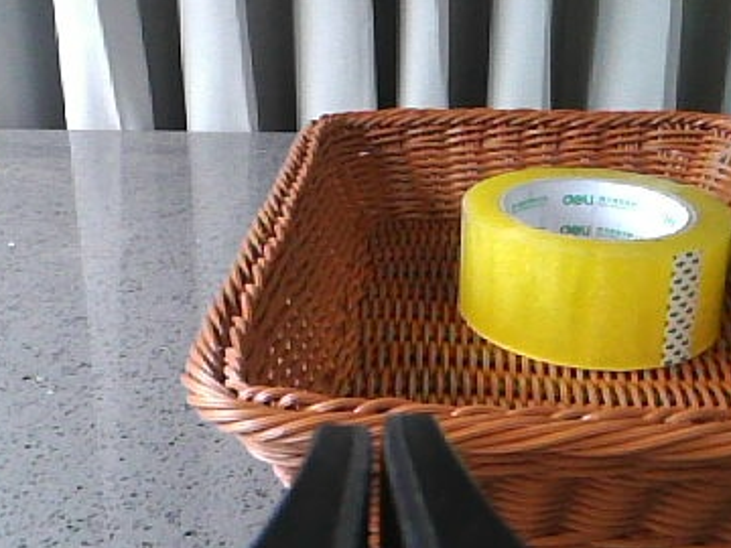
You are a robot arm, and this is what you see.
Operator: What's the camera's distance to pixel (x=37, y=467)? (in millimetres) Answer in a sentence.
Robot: In camera coordinates, pixel (x=37, y=467) has a depth of 356 mm.
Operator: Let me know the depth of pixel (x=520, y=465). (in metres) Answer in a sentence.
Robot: From where the picture was taken, pixel (x=520, y=465) is about 0.254 m away.
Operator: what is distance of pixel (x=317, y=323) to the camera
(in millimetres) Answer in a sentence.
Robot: Pixel (x=317, y=323) lies at roughly 383 mm from the camera.
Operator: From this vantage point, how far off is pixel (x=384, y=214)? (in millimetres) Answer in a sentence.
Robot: In camera coordinates, pixel (x=384, y=214) has a depth of 552 mm.
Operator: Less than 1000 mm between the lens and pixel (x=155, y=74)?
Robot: yes
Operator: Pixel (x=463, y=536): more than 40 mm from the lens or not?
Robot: yes
